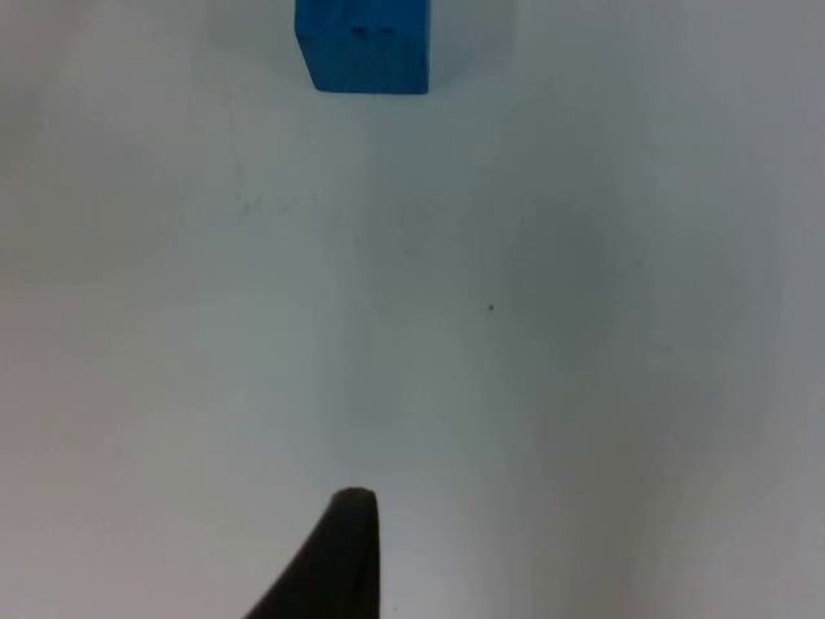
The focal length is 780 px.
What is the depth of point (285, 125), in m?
0.346
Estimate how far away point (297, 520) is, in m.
0.319
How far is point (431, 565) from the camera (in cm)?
31.5
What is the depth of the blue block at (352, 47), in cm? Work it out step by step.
Actual size ~ 5.0 cm
Edges: (299, 47), (428, 47)
Size in the image = 428 - 299 = 129 px
Depth = focal length * actual size / size in the image = 780 * 5.0 / 129 = 30.2 cm
